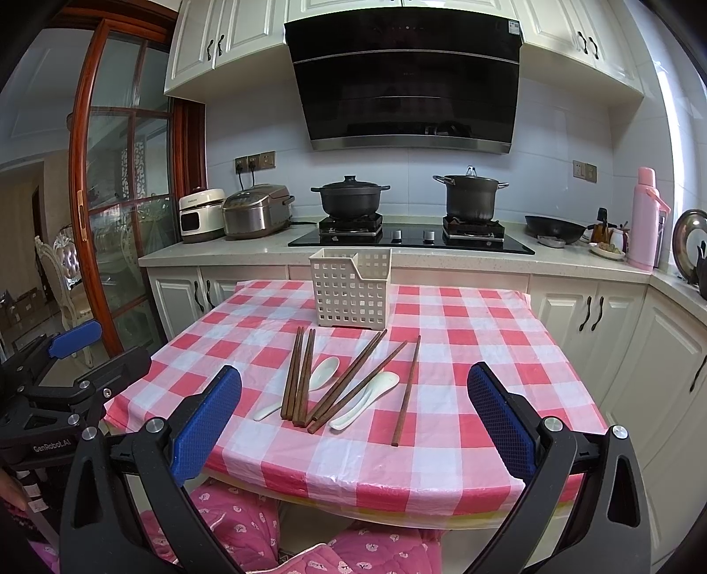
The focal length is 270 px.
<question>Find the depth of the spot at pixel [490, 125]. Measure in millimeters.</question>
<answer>890 mm</answer>
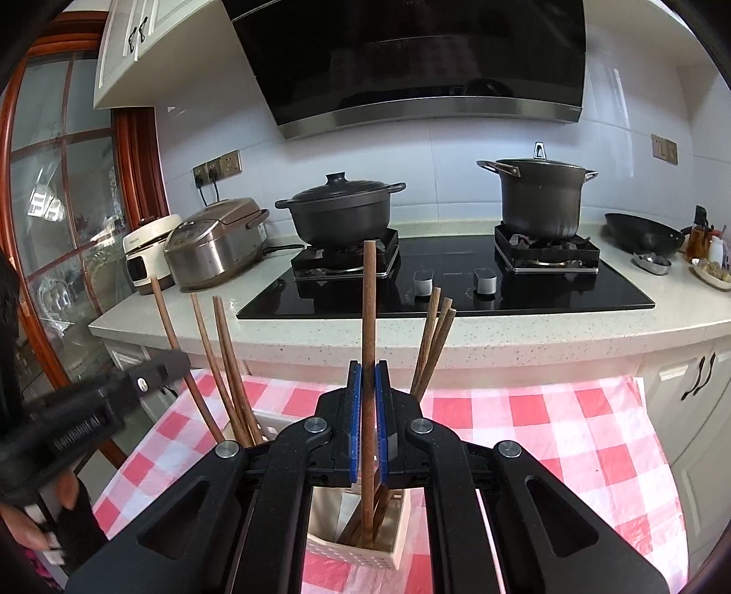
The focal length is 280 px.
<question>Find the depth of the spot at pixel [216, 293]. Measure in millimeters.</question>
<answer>666 mm</answer>
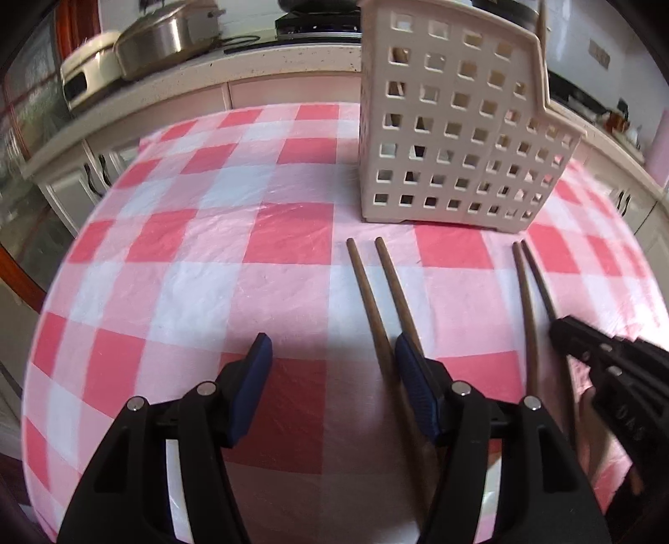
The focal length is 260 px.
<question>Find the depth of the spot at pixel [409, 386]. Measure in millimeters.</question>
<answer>94 mm</answer>
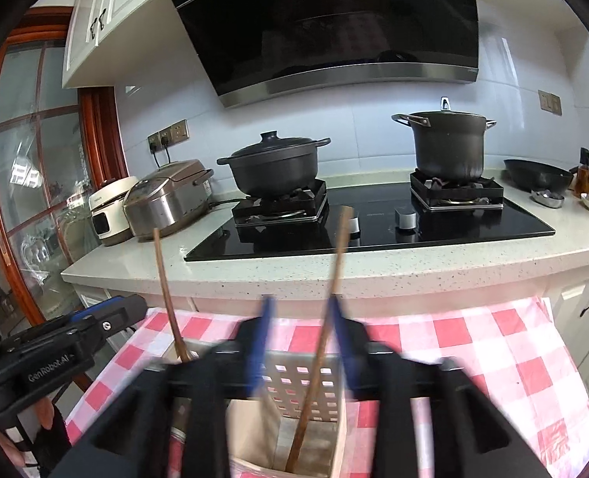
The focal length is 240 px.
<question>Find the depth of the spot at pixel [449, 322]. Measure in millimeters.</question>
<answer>303 mm</answer>
